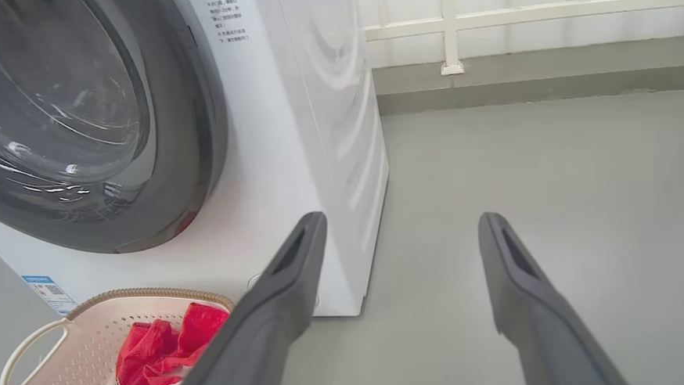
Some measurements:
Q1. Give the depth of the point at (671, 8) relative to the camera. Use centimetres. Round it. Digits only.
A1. 108

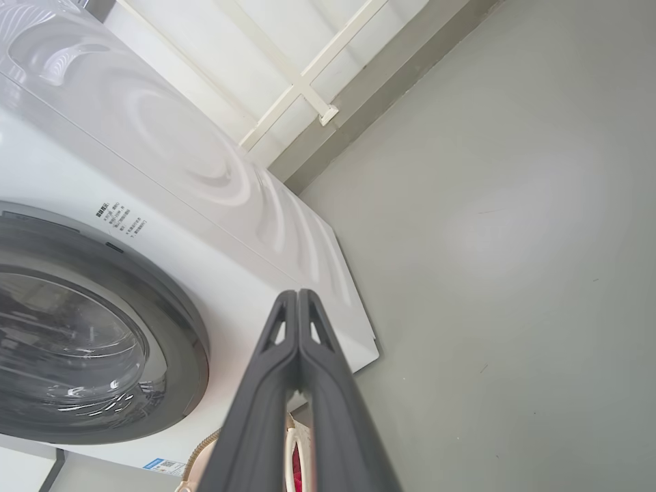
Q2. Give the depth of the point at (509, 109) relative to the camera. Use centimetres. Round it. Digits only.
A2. 78

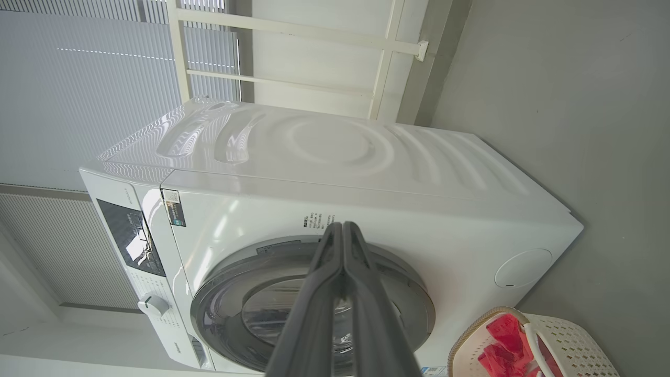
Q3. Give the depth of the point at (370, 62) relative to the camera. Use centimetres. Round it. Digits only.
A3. 114

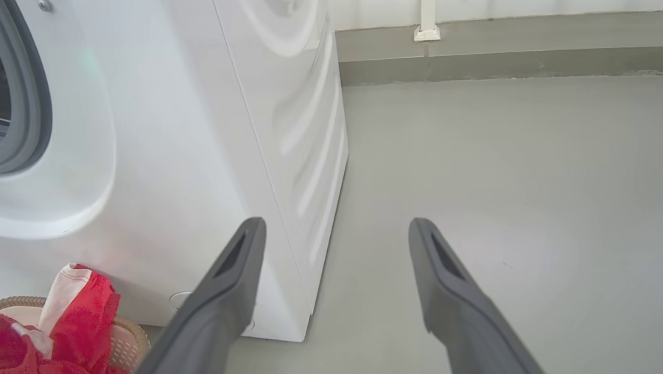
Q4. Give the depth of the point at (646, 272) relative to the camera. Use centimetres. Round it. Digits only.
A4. 51

